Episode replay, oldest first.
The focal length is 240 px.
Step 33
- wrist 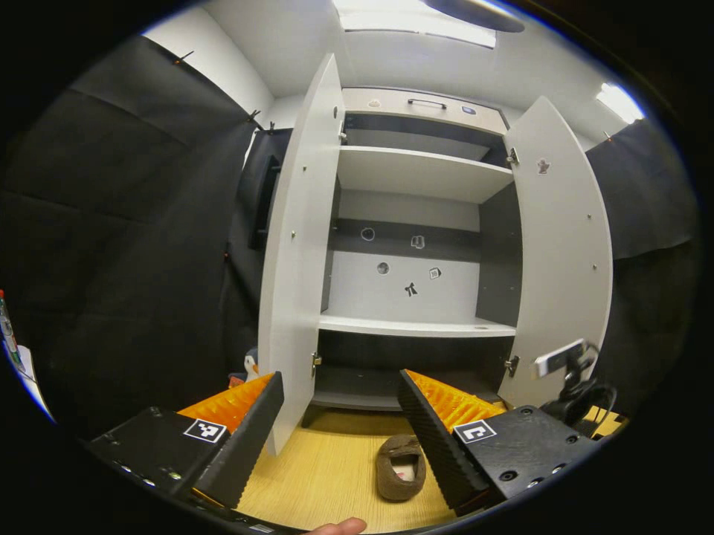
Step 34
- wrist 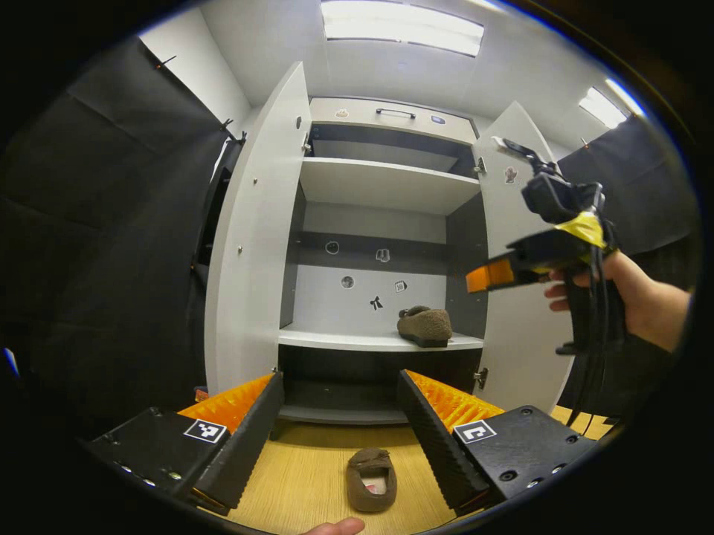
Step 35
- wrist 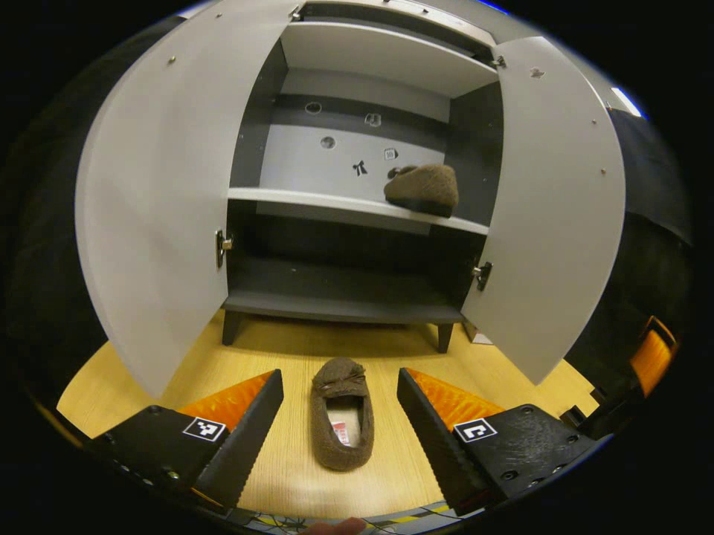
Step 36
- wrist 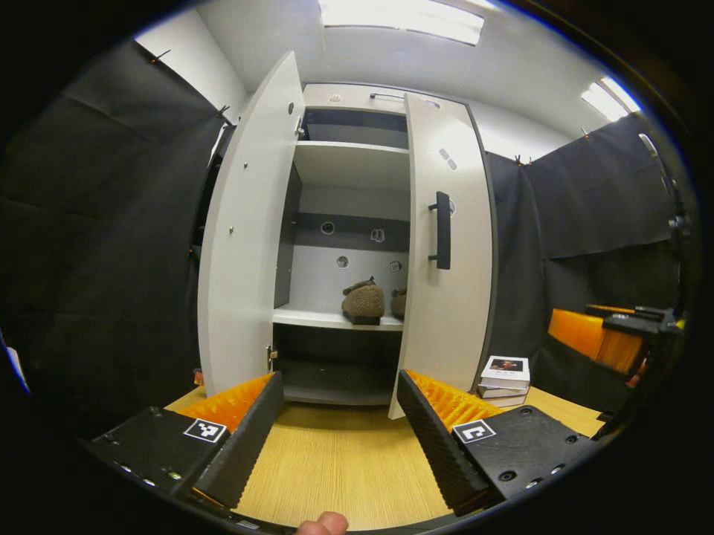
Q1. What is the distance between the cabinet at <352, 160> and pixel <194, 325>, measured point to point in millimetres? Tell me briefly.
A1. Best guess: 957 millimeters.

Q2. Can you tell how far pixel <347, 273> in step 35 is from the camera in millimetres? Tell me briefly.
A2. I'd say 575 millimeters.

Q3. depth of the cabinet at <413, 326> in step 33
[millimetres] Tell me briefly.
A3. About 493 millimeters.

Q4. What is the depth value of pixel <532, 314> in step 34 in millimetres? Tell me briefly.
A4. Pixel <532, 314> in step 34 sits about 318 millimeters away.

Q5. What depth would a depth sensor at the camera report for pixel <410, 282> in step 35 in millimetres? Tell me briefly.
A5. About 580 millimeters.

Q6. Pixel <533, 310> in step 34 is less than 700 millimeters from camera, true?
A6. Yes

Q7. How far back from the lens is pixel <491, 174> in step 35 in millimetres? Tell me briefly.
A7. Roughly 382 millimeters.

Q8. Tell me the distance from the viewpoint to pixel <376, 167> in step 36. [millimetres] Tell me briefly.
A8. Roughly 587 millimeters from the viewpoint.

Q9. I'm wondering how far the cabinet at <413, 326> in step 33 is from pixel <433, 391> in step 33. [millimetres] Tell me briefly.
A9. Around 399 millimeters.

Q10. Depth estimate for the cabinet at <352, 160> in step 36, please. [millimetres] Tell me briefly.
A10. About 550 millimeters.

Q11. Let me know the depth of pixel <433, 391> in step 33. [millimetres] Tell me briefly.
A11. Its depth is about 109 millimeters.

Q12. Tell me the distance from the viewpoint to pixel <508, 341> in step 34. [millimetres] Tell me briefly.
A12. Somewhere near 372 millimeters.

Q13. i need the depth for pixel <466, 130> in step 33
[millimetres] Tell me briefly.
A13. I'd say 512 millimeters.

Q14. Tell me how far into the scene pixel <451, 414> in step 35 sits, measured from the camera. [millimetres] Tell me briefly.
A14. 83 millimeters.

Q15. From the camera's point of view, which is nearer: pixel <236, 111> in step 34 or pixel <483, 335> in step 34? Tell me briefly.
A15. Pixel <483, 335> in step 34.

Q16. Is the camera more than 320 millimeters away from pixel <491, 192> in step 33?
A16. Yes

